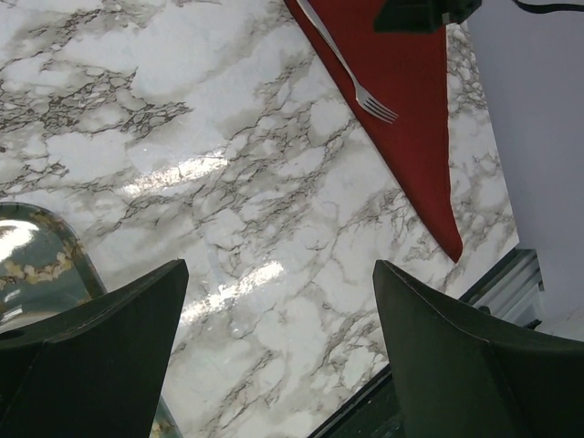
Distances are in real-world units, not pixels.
Give me the direct distance from the spot at pixel (470, 241) to the spot at pixel (537, 286). -> 10 inches
How far does the spot at pixel (347, 141) lie from the point of view of this shot? -> 18 inches
Camera-to-spot at pixel (164, 35) range? -> 13 inches
Would the spot at pixel (521, 277) be more than 10 inches from the camera in this shot? -> Yes
Let me know the depth of the spot at pixel (275, 141). -> 16 inches
